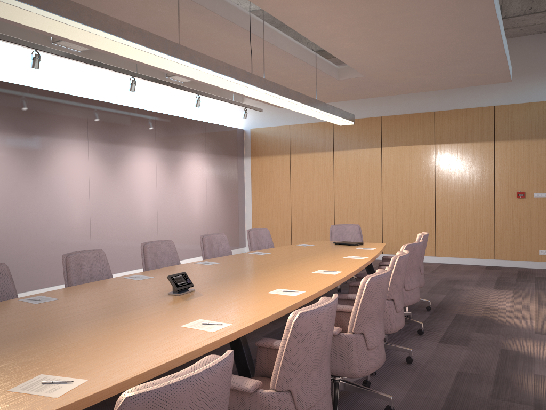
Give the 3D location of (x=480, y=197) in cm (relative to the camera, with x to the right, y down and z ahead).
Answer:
(400, -15, 910)

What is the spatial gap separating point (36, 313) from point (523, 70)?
894 centimetres

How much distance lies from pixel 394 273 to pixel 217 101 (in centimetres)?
840

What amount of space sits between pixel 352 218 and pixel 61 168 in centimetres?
595

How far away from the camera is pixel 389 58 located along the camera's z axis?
19.1 feet

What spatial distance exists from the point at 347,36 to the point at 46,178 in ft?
15.7

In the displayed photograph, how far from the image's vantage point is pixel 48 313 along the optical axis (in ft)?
9.65

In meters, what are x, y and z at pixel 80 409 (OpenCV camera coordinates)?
(-0.69, 0.73, 1.69)

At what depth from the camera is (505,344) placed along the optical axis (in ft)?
14.8

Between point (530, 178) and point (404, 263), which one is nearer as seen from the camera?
point (404, 263)

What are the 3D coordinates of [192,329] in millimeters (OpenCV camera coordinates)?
(-434, 667, 2542)

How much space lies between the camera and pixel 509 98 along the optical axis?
882 centimetres

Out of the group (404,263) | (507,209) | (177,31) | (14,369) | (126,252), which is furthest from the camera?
(507,209)

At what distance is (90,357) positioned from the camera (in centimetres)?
213

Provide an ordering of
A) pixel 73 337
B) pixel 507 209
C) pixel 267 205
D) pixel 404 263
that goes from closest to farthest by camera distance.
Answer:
pixel 73 337 → pixel 404 263 → pixel 507 209 → pixel 267 205

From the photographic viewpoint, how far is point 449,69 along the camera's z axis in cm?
640

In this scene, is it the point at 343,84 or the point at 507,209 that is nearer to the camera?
the point at 343,84

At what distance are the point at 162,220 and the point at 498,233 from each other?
6.42m

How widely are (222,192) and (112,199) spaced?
128 inches

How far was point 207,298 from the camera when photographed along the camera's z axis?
129 inches

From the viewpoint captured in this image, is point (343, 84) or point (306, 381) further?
point (343, 84)

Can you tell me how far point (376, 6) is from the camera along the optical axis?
4.16 meters

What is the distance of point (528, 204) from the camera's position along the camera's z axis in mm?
8718
